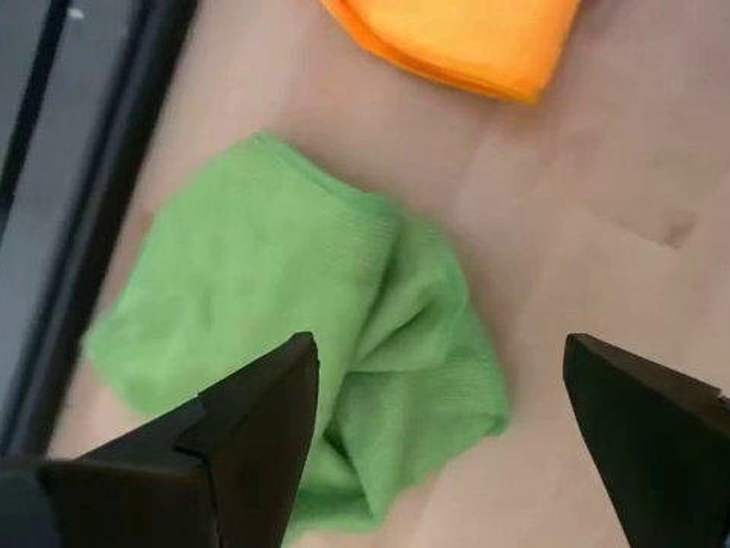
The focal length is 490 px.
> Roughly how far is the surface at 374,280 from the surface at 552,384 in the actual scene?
about 9.4 centimeters
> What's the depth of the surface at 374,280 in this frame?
about 17.3 centimeters
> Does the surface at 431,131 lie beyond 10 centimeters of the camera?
yes
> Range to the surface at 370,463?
about 20.2 centimeters
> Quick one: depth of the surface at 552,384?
about 20.5 centimeters
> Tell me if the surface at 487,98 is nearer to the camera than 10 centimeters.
no
